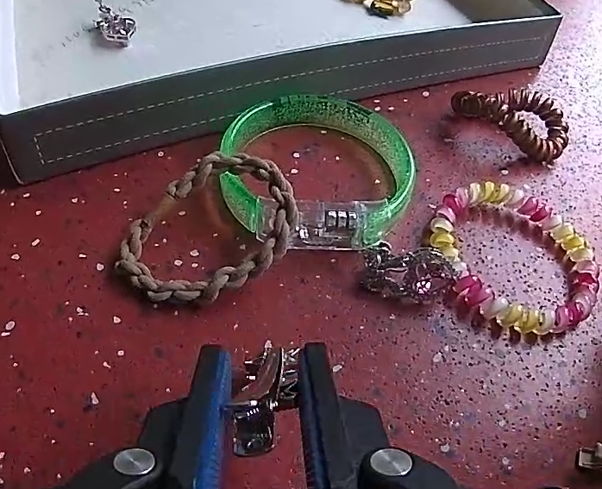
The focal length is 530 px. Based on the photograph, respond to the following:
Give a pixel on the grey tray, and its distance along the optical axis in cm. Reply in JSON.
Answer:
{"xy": [144, 120], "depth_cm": 19.2}

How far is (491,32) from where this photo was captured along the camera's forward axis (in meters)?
0.238

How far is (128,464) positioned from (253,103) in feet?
0.546

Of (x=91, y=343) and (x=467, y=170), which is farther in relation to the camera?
(x=467, y=170)

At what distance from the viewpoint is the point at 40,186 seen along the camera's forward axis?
0.191 m

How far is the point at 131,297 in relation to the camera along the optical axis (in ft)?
0.551

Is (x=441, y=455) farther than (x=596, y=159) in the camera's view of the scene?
No

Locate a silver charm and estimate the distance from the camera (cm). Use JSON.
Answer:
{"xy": [402, 272], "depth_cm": 17.5}

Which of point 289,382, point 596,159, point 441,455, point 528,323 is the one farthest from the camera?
point 596,159

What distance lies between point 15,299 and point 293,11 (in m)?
0.211

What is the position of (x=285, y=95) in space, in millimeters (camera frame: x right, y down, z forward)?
(-6, -62, 215)

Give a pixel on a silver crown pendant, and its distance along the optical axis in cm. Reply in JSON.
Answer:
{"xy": [115, 27], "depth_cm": 24.6}

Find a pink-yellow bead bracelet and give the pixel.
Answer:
(518,268)

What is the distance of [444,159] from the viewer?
22.3 centimetres

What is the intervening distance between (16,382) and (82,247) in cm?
5.4

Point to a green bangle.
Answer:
(316,169)

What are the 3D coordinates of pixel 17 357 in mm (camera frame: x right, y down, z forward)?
(-89, 37, 150)

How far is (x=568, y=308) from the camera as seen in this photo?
0.576 feet

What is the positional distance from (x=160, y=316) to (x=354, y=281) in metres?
0.066

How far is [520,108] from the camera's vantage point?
0.779 ft

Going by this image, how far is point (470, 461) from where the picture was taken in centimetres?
14.6

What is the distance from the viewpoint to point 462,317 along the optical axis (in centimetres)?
17.6

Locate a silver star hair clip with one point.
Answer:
(260, 393)
